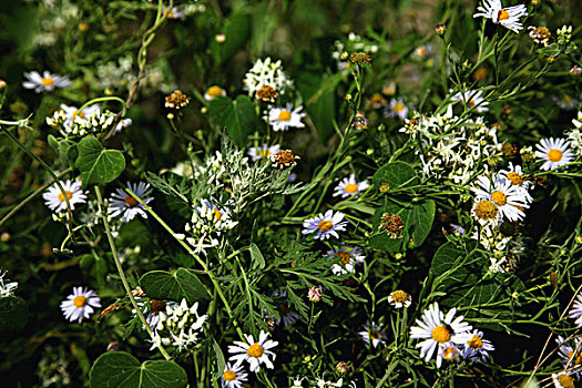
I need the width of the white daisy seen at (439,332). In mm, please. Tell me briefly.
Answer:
Looks like 33 mm.
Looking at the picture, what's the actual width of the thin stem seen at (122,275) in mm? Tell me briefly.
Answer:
About 3 mm, judging by the image.
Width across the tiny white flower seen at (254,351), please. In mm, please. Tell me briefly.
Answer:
About 30 mm.
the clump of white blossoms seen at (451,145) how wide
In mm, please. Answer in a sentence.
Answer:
It's about 64 mm across.
